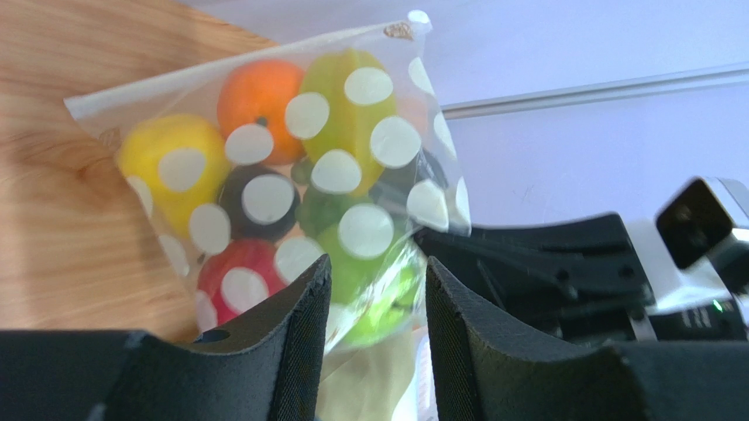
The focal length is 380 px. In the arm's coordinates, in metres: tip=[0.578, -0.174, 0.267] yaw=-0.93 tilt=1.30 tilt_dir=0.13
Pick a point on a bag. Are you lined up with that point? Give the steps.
Bag: at (282, 147)
Going straight down, the gripper lands at: (78, 257)
Gap right in the picture ≈ 0.028 m
Gap up in the picture ≈ 0.065 m
Picture right, in the arm's axes = (cos(yaw), sin(yaw)) = (cos(-0.93), sin(-0.93)) = (0.598, -0.802)
Picture up, in the arm's axes = (-sin(yaw), cos(yaw)) = (0.802, 0.598)
Move = gap right × picture right + gap up × picture up = 0.028 × (0.598, -0.802) + 0.065 × (0.802, 0.598) = (0.069, 0.016) m
Goal = tip + move = (0.578, -0.174) + (0.069, 0.016) = (0.647, -0.158) m
Length of the move = √(0.069² + 0.016²) = 0.071 m
Lined up (within 0.02 m)? 0.071 ≥ 0.02, so no
